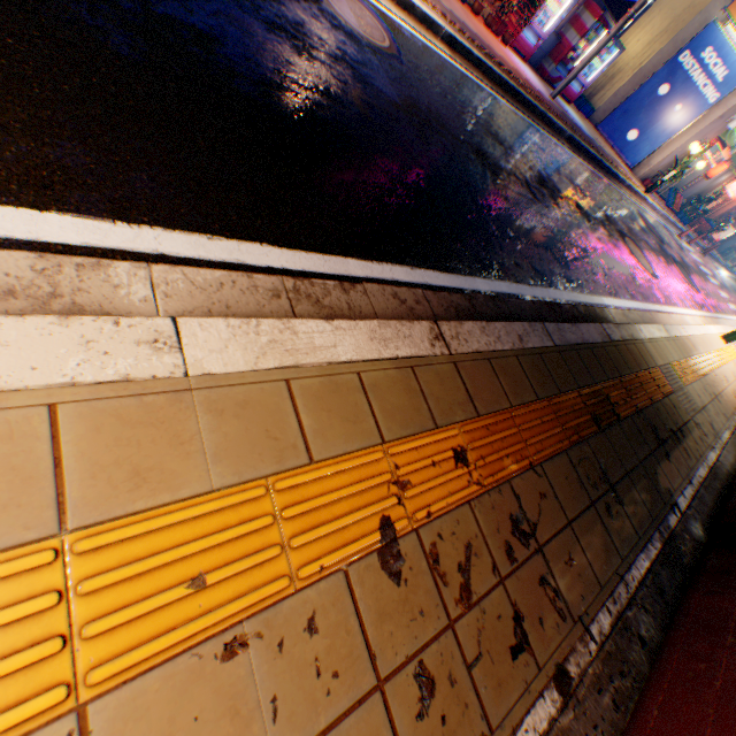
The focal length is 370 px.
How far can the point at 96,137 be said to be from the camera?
164 cm

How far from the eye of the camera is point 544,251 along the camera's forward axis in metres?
4.70

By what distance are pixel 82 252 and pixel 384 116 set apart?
11.0ft

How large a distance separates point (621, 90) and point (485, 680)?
21.8m

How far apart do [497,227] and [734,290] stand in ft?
112

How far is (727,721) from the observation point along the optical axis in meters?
1.36

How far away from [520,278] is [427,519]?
3085 millimetres

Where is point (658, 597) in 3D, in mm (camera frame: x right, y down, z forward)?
(1661, 1313, 2105)

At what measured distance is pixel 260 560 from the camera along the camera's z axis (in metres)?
1.05

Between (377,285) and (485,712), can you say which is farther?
(377,285)

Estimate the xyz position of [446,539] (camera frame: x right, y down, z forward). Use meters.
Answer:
(0.31, 0.69, 1.47)

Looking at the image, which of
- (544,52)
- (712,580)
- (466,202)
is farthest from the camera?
(544,52)

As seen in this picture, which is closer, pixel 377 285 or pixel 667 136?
pixel 377 285

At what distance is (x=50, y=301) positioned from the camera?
123 centimetres

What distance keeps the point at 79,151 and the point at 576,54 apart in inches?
670

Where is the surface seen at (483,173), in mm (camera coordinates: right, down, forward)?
(1486, -2506, 4730)

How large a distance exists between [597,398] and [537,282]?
1.61 meters

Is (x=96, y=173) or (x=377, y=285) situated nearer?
(x=96, y=173)

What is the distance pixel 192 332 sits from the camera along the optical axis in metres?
1.25

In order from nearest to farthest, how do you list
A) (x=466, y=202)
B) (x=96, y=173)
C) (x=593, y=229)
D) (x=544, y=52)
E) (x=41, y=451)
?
(x=41, y=451) < (x=96, y=173) < (x=466, y=202) < (x=593, y=229) < (x=544, y=52)

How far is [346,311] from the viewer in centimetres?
204

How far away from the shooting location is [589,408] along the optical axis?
2793 millimetres

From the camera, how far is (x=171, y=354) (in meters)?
1.18
